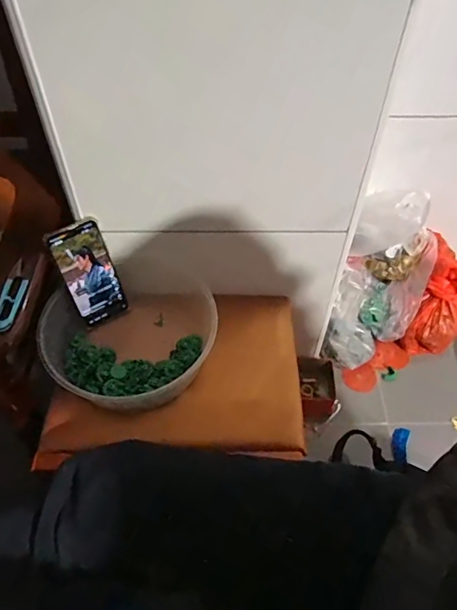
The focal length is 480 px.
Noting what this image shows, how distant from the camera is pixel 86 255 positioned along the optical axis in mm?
679

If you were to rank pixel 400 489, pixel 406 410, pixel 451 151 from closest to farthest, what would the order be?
pixel 400 489 → pixel 406 410 → pixel 451 151

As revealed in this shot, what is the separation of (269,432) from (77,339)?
30.7 centimetres

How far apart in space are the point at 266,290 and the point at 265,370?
14.8 cm

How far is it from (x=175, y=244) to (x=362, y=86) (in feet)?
1.078

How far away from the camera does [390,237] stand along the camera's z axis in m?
0.958

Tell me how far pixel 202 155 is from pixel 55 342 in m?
0.334

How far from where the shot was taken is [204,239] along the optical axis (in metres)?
0.716

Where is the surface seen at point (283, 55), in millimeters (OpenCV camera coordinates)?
(62, -280, 539)

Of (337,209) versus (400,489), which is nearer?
(400,489)

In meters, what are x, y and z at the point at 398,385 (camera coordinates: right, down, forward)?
(0.351, 0.166, 0.991)

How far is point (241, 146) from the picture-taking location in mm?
635

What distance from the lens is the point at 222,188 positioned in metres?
0.673

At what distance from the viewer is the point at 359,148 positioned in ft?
1.986

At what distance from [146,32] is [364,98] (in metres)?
0.260

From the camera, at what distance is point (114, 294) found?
2.386ft

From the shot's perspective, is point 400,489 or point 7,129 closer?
point 400,489

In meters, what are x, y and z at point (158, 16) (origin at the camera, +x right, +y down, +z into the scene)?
(-0.077, -0.316, 0.524)

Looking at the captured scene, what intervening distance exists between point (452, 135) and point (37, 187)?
3.714ft

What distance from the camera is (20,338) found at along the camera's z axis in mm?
595

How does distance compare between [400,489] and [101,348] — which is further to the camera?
[101,348]

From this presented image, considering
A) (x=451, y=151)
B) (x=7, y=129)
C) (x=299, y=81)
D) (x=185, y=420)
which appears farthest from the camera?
(x=451, y=151)

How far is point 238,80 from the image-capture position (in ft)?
1.879
